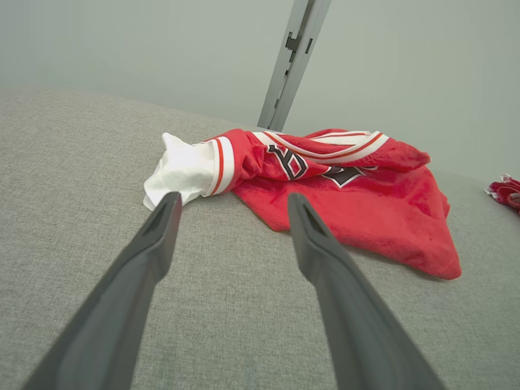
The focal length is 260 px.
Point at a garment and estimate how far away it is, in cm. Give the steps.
Location: (356, 190)
Opposite edges: (164, 147), (447, 213)
Size in the image = √((447 - 164)² + (213 - 147)²) = 291 px
True size ≈ 30.4 cm
Distance = focal length · true size / size in the image = 260 · 30.4 / 291 = 27.2 cm
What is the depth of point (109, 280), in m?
0.067
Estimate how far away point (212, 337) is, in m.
0.168
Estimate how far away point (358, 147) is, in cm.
27.4
